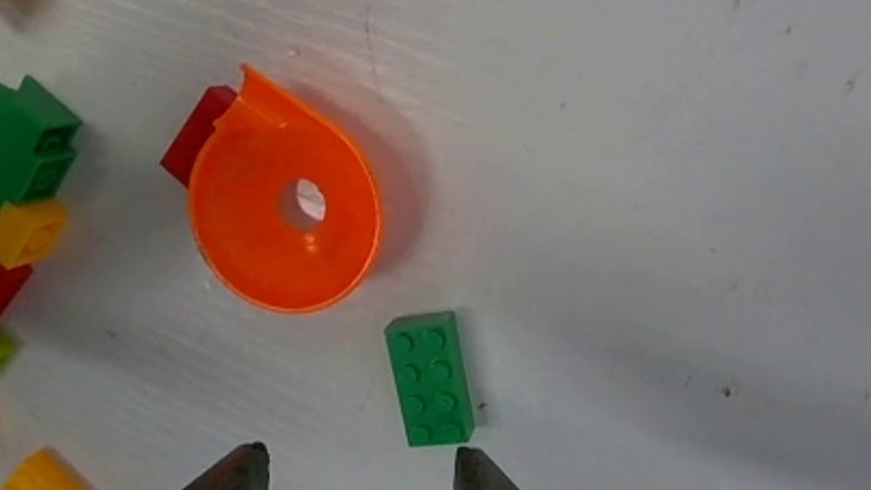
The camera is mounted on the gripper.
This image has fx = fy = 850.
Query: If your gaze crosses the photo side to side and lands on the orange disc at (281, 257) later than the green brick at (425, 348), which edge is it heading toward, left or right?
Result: left
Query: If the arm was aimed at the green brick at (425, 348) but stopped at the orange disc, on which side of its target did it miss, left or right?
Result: left
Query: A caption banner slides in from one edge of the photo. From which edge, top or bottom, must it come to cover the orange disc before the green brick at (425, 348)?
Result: top
